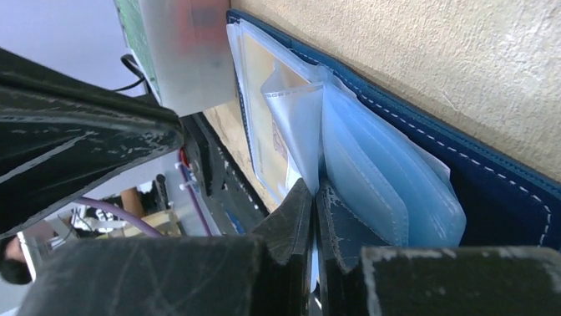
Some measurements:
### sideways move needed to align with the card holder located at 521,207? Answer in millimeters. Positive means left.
-43

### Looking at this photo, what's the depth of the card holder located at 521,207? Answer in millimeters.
75

